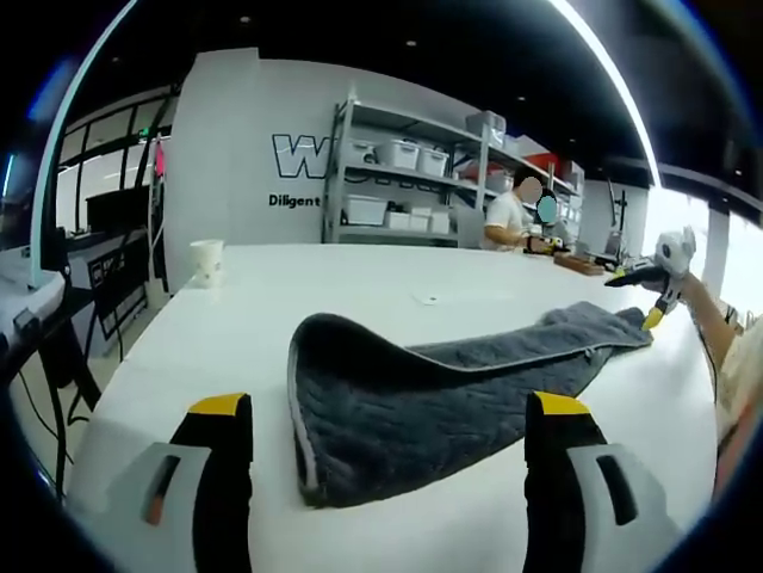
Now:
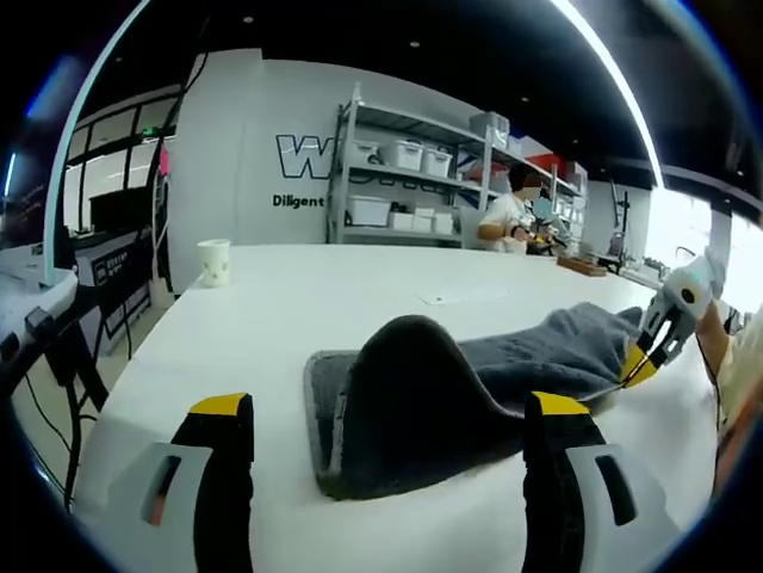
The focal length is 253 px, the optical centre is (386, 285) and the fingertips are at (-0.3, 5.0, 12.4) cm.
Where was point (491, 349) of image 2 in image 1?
[486, 349]
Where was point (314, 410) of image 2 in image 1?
[300, 414]
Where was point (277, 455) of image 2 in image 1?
[271, 457]
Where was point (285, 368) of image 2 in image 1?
[277, 368]
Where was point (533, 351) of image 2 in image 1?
[528, 351]
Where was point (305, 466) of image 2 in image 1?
[291, 472]
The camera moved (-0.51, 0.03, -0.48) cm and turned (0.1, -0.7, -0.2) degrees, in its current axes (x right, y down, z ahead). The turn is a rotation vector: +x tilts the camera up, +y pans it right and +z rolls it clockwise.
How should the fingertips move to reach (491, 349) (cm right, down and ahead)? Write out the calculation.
In image 1: (486, 349)
Lens distortion: small
Without the rotation = (486, 349) rotated by (-0.1, 0.7, 0.2) degrees = (489, 350)
Parallax in x = 489 - 491 = -2 px, too small to triangulate
Depth by eye ≈ 30.0 cm
Right of the camera ≈ 13.6 cm
Down from the camera ≈ 8.2 cm
Offset = (right, down, depth) - fingertips = (13.6, 8.2, 30.0) - (-0.3, 5.0, 12.4) = (13.9, 3.2, 17.6) cm
Would closing now pinch that exact spot? no
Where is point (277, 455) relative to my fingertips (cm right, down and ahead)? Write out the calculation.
In image 1: (271, 457)
Lens distortion: too large to triangulate
Depth by eye ≈ 13.3 cm
Right of the camera ≈ -7.5 cm
Down from the camera ≈ 11.6 cm
Offset = (right, down, depth) - fingertips = (-7.5, 11.6, 13.3) - (-0.3, 5.0, 12.4) = (-7.2, 6.6, 0.9) cm
Would closing now pinch that exact spot? no
